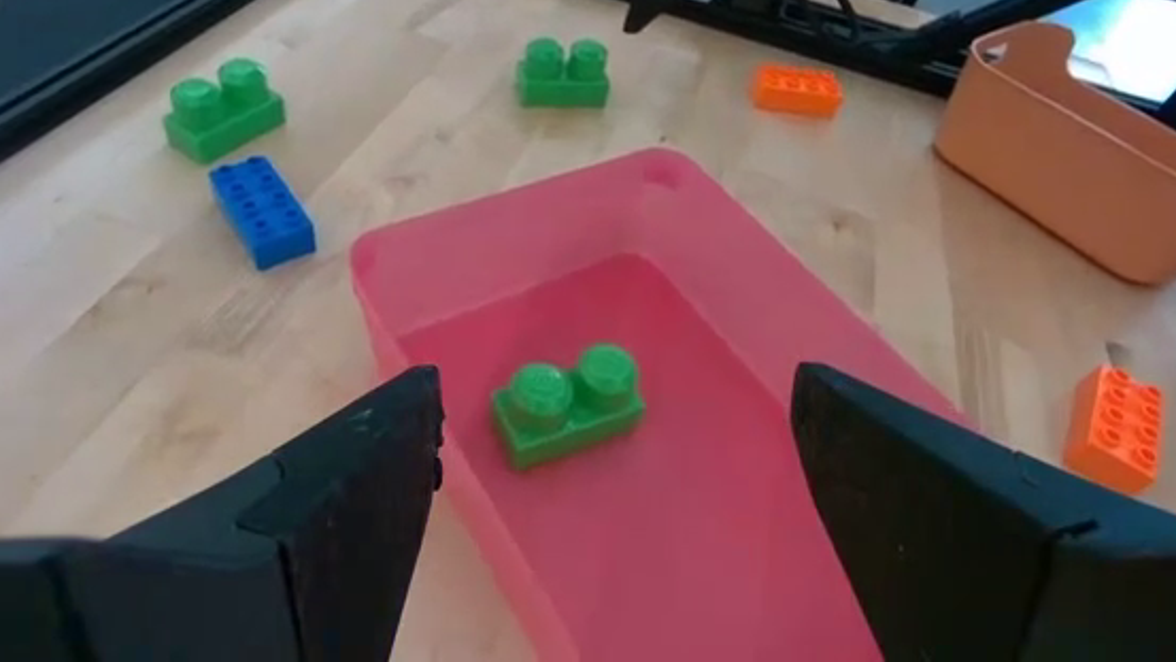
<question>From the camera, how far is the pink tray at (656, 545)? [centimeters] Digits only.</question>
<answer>28.4</answer>
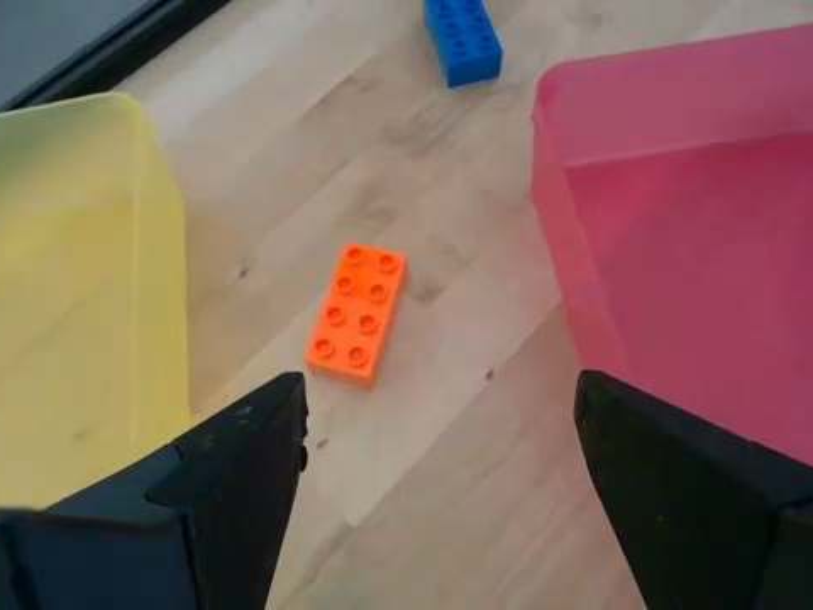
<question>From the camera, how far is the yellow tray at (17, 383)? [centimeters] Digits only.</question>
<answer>27.4</answer>
